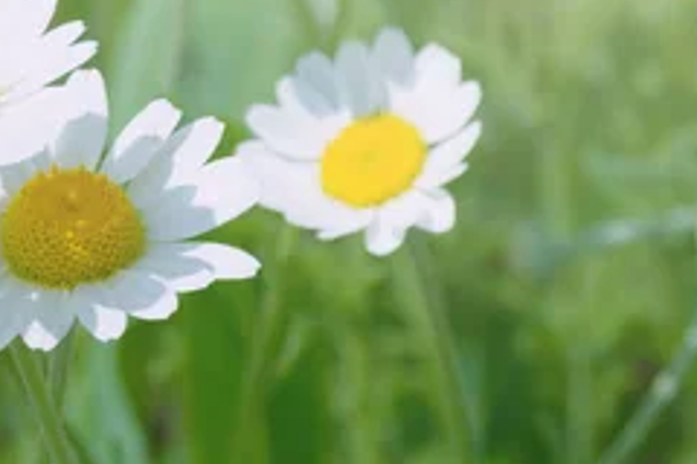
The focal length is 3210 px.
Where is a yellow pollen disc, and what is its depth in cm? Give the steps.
Location: (71, 230)
Edges: (1, 236), (143, 224)
Apparent size = sqrt((143 - 1)**2 + (236 - 224)**2) = 143 px
Actual size ~ 1.1 cm
Distance from the camera = focal length * actual size / apparent size = 3210 * 1.1 / 143 = 24.7 cm
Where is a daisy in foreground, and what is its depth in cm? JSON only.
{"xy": [97, 230], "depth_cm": 24.3}
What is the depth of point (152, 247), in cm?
24.7
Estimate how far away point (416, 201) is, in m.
0.260
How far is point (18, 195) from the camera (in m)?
0.247
